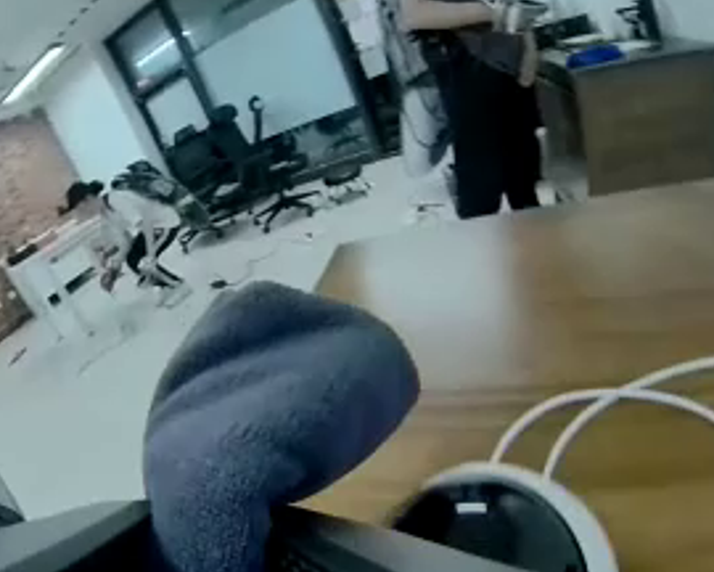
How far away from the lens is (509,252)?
1.339 ft

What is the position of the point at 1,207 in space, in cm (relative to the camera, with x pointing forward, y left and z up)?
(351.0, 415.5, 106.0)

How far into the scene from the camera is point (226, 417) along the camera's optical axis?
8.7 cm

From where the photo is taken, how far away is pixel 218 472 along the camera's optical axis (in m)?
0.08

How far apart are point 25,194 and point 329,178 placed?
3.88 metres

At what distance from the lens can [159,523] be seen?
0.07 m

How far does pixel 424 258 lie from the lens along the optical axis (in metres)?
0.45

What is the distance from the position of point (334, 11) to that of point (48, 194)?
409.3cm

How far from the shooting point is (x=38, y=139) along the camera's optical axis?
4.03 meters

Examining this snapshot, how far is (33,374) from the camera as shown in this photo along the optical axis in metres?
2.33

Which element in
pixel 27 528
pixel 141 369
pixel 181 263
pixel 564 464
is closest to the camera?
pixel 27 528

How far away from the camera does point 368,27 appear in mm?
3510

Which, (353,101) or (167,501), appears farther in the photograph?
(353,101)

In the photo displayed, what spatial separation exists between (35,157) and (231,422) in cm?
589.6

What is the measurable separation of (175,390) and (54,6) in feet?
14.80

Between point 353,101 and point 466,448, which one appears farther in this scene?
point 353,101

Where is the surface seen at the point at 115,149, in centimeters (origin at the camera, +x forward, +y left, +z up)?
(424.3, 288.8, 179.3)

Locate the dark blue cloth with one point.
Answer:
(249, 432)
